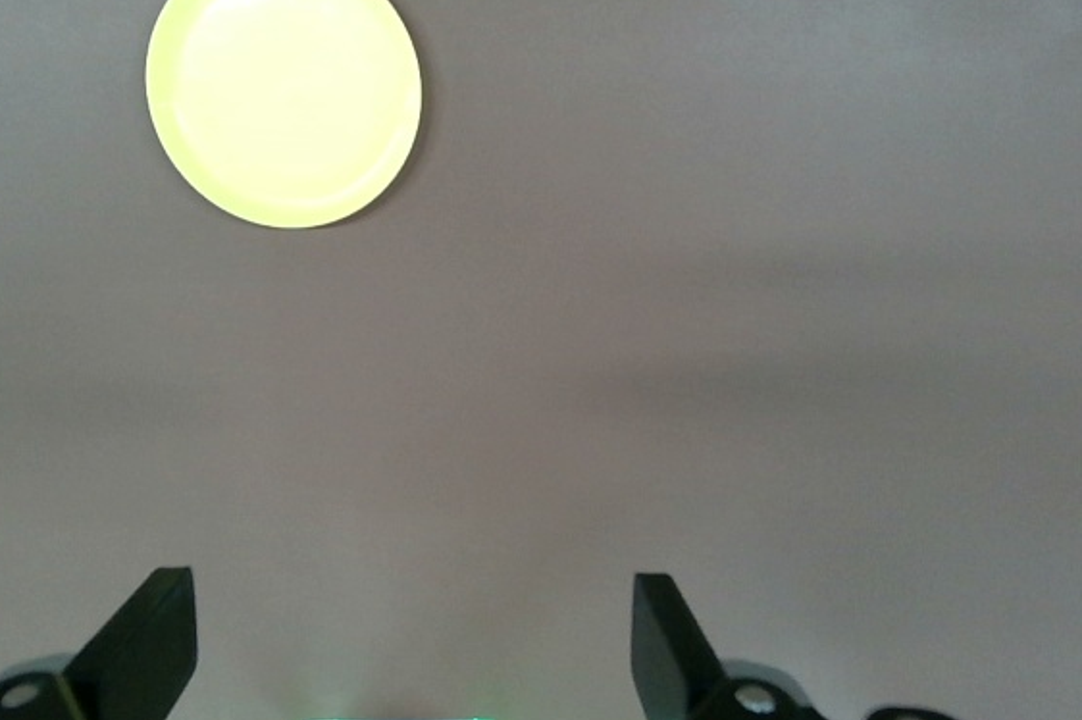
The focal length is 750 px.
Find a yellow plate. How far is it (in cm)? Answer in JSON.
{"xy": [283, 87], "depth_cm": 51.3}
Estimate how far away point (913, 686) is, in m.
0.676
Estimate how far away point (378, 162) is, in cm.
52.7
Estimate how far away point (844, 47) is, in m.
0.517
